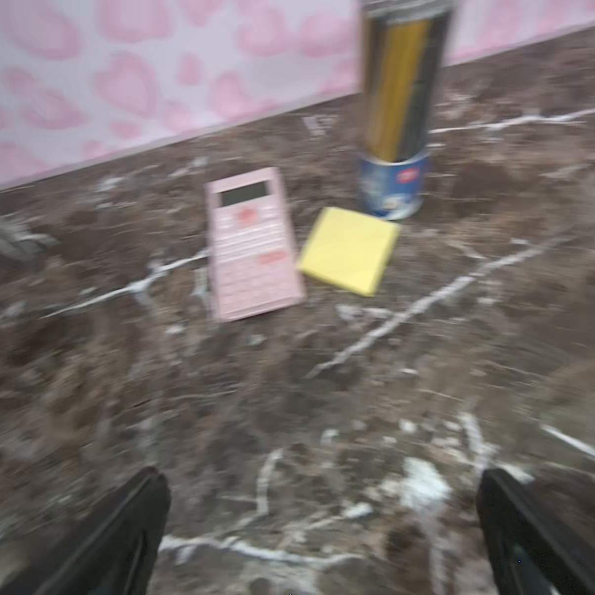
Sideways distance, fingertips to the pink calculator at pixel (x=258, y=279)? Reply in plain English.
The side offset from the fingertips to the pink calculator at pixel (x=258, y=279) works out to 6 cm left.
Say the depth of the pink calculator at pixel (x=258, y=279). Reply in plain English.
The camera sees the pink calculator at pixel (x=258, y=279) at a depth of 31 cm.
